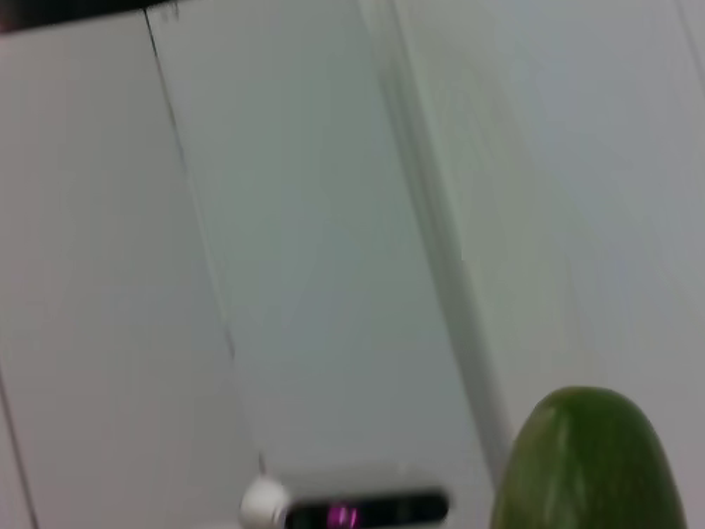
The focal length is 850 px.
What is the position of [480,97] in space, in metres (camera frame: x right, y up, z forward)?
(0.159, 0.207, 1.046)

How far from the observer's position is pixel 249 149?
1.363 m

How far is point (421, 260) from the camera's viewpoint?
4.352 feet

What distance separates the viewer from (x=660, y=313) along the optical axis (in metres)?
0.768

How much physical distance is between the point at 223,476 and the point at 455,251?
0.500 metres

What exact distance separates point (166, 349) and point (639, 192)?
0.838 metres

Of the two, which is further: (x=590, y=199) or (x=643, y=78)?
(x=590, y=199)

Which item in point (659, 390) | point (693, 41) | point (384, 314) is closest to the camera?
point (693, 41)

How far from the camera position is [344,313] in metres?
1.338

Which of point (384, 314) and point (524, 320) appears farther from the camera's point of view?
point (384, 314)

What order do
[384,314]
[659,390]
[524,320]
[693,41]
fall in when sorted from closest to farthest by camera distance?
1. [693,41]
2. [659,390]
3. [524,320]
4. [384,314]

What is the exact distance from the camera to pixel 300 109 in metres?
1.357

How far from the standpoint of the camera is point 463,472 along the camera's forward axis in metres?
1.315

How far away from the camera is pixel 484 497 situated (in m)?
1.311

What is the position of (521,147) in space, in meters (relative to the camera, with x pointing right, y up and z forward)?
(0.193, 0.135, 0.967)

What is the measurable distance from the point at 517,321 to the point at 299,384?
0.388 metres

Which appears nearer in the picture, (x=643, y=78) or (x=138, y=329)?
(x=643, y=78)

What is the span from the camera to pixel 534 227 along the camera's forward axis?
98.9 centimetres

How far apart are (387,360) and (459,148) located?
0.363 metres

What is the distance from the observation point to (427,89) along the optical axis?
1237mm

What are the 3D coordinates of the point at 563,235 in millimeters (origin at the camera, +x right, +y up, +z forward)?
(229, 31, 919)

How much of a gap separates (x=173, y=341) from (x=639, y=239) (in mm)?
810

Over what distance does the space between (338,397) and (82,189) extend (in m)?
0.523
